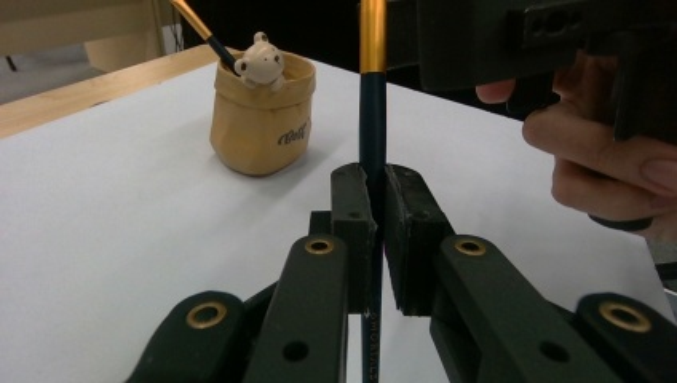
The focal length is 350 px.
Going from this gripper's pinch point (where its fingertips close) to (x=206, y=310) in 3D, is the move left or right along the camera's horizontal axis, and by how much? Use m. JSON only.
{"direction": "left", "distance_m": 0.032}

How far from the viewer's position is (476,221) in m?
0.28

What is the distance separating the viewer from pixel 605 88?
5.67 inches

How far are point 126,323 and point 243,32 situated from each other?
1.24 m

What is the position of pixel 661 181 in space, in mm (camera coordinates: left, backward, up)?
(-114, -122, 4)

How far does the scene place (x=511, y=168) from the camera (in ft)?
1.13

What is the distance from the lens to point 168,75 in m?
0.45

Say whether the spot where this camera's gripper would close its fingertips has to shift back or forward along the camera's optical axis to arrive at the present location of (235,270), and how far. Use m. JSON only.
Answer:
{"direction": "forward", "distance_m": 0.098}

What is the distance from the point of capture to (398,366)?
17.8 cm

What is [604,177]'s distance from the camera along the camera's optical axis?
0.14 metres

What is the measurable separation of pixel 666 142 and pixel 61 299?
280mm

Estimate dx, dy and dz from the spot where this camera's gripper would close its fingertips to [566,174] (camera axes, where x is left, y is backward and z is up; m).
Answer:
(-0.093, -0.043, 0.009)

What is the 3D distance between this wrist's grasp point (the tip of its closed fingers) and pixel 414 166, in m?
0.22

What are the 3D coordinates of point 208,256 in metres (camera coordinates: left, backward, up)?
(0.081, -0.215, -0.040)

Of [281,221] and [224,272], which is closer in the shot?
[224,272]

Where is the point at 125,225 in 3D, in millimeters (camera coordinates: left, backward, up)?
(139, -224, -22)

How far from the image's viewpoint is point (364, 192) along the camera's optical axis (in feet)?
0.27

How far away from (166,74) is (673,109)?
0.50 m

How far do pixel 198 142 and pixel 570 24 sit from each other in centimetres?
28.5

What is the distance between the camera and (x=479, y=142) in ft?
1.23

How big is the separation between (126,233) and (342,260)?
0.21 metres

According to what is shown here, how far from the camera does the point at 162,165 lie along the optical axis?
0.908 feet

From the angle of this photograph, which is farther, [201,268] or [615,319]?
[201,268]

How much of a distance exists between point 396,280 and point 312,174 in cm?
21.8

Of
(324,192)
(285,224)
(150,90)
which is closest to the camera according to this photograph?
(285,224)

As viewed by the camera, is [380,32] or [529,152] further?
[529,152]

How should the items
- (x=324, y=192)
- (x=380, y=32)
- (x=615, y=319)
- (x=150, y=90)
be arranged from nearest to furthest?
(x=615, y=319)
(x=380, y=32)
(x=324, y=192)
(x=150, y=90)
